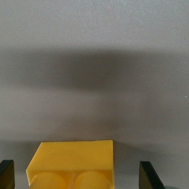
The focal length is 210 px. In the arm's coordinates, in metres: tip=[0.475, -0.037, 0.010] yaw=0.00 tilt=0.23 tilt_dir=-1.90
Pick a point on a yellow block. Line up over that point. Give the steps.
Yellow block: pixel (73, 168)
Spot straight below the gripper: (77, 166)
Gap right in the image ≈ -0.001 m
Gap up in the image ≈ 0.010 m
Image right, in the arm's axes = (cos(yaw), sin(yaw)) = (cos(0.00), sin(0.00)) = (1.000, 0.000)
Image up, in the arm's axes = (-sin(yaw), cos(yaw)) = (0.000, 1.000)
Move = gap right × image right + gap up × image up = -0.001 × (1.000, 0.000) + 0.010 × (0.000, 1.000) = (-0.001, 0.010) m
Target = tip + move = (0.475, -0.037) + (-0.001, 0.010) = (0.474, -0.027) m
Length of the move = √((-0.001)² + 0.010²) = 0.010 m
Lined up before moving (within 0.02 m)? 0.010 < 0.02, so yes
